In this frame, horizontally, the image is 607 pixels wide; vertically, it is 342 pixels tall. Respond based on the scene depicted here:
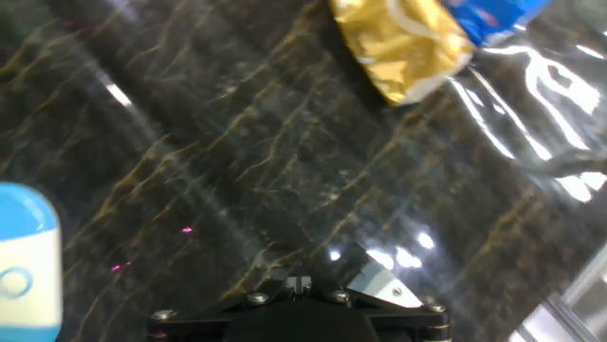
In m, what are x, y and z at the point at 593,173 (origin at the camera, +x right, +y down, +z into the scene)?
(0.307, 0.007, 0.460)

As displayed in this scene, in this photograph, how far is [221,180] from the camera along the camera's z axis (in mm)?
420

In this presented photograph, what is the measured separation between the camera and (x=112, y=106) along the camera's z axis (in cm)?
40.7

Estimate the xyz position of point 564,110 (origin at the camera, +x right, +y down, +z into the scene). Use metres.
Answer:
(0.274, -0.060, 0.456)

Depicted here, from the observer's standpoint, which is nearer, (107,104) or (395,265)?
(107,104)

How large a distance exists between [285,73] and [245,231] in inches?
6.35

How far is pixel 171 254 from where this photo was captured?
1.367 feet

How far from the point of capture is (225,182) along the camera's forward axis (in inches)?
16.54

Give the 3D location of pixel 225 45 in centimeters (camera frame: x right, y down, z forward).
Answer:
(-7.9, -11.9, 41.8)

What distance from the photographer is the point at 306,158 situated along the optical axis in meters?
0.43

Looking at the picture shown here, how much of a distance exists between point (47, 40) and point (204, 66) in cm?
14.4

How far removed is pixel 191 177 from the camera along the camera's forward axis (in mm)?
416

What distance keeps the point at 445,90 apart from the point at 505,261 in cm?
19.0

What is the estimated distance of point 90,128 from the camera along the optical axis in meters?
0.41

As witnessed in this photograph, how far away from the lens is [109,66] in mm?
406

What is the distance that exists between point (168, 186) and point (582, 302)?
1.481 ft

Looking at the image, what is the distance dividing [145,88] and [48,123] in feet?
0.31

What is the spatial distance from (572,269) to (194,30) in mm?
462

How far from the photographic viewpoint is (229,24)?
418 mm

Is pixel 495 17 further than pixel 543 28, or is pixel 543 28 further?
pixel 543 28
